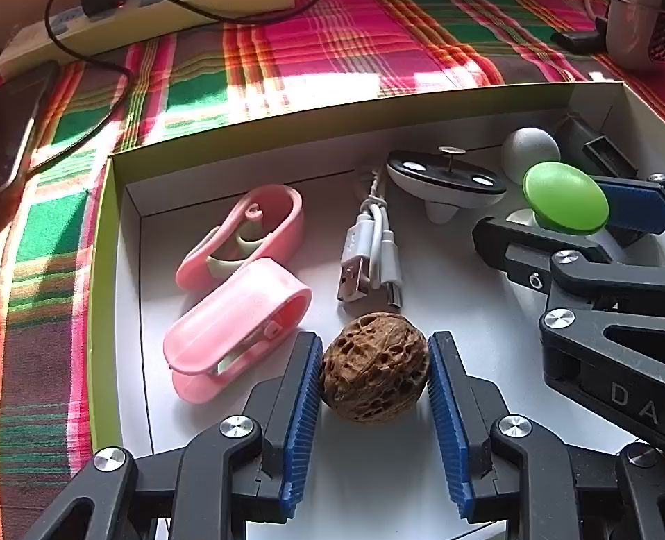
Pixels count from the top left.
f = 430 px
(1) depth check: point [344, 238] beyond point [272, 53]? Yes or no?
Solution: No.
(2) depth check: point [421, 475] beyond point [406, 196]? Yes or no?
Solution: No.
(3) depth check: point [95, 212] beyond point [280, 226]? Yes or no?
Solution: Yes.
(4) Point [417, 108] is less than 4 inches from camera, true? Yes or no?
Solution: No.
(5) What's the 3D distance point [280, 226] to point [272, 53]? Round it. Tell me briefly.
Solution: The Euclidean distance from point [280, 226] to point [272, 53] measures 6 inches.
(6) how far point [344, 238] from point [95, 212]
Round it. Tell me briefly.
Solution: Between point [344, 238] and point [95, 212], the distance is 4 inches.
